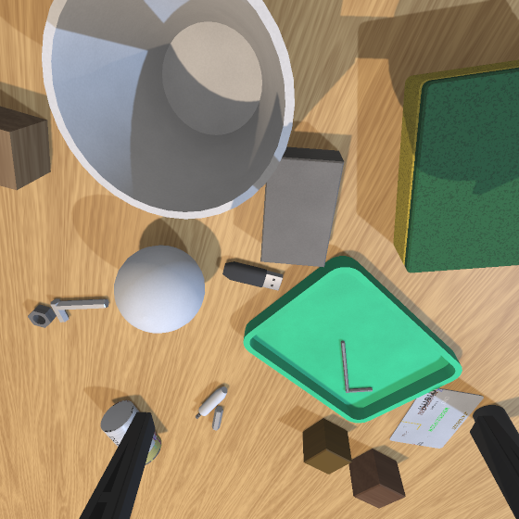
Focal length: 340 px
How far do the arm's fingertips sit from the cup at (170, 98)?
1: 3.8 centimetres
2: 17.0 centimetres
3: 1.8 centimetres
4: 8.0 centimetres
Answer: 2
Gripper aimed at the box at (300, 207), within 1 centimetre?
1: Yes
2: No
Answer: 2
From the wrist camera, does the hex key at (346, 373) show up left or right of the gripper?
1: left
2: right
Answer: 2
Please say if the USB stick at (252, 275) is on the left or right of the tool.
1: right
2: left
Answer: 2
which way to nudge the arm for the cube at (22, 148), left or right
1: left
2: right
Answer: 1
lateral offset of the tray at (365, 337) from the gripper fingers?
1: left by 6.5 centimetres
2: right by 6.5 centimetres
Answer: 2
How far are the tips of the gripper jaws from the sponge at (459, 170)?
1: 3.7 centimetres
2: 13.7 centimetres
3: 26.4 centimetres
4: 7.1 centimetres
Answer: 2
